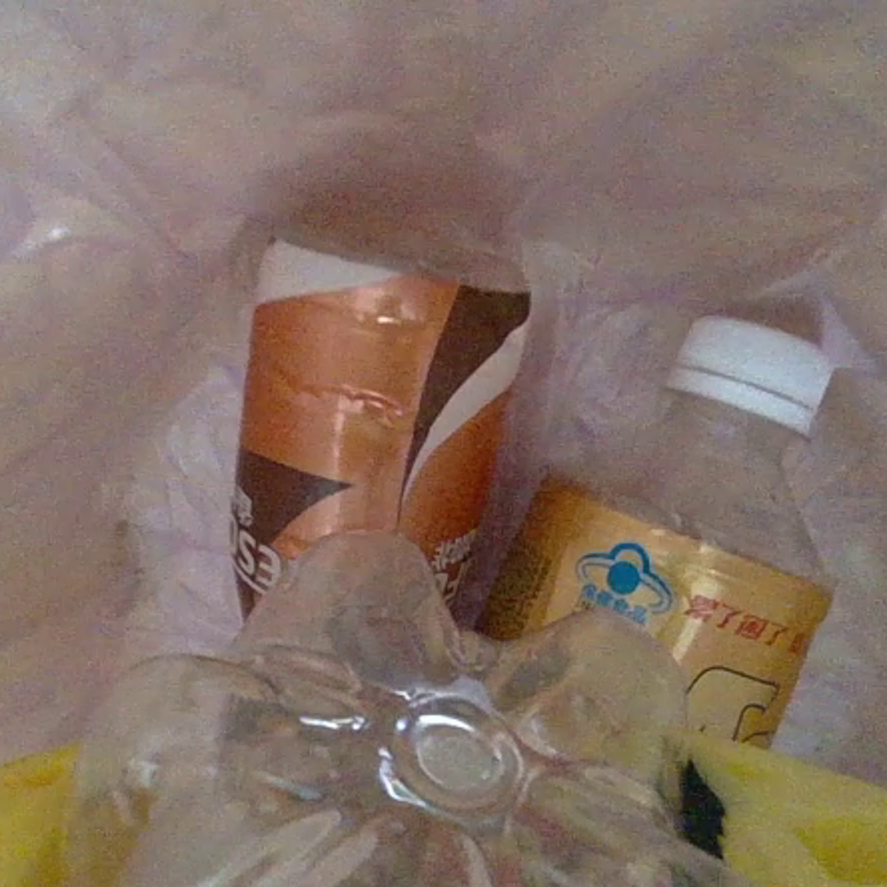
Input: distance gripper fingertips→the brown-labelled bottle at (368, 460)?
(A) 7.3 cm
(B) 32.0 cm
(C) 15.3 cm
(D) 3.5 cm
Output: (A)
